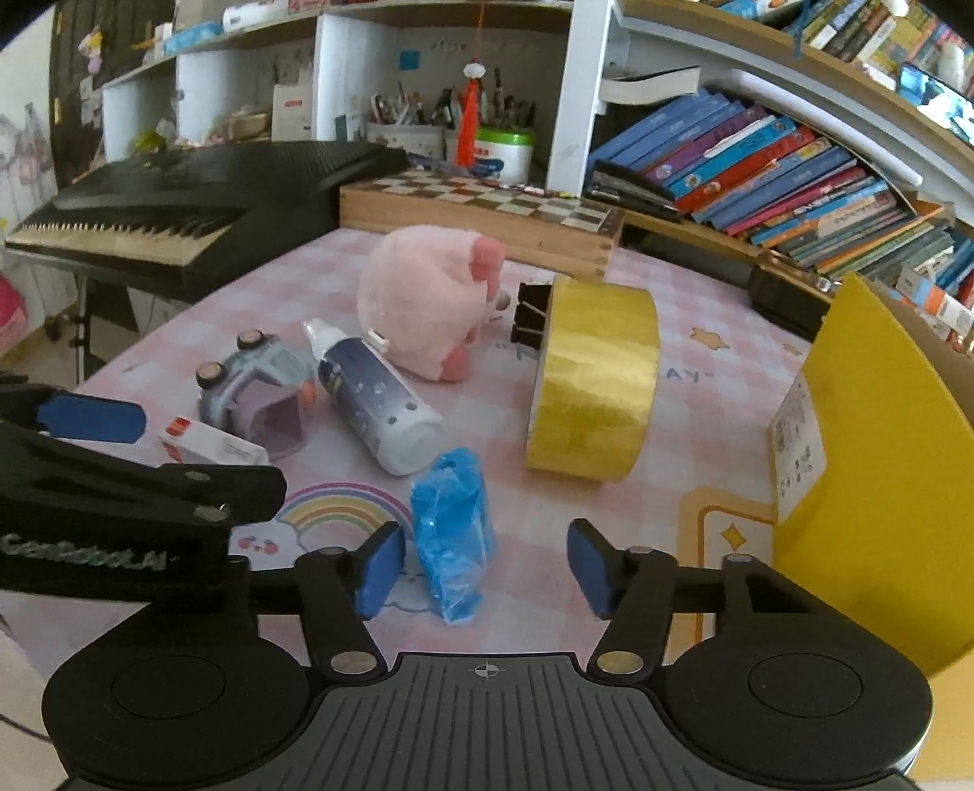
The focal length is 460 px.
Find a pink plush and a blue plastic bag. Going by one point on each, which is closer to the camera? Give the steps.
Pink plush: at (427, 284), depth ≈ 21.5 cm
Blue plastic bag: at (451, 517), depth ≈ 14.4 cm
Comparison: 14.4 < 21.5
Closer to the camera: blue plastic bag
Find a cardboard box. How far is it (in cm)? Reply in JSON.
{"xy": [874, 421], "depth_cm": 12.8}
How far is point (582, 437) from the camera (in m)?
0.17
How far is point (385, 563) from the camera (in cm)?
10.5
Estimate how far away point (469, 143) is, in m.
0.49
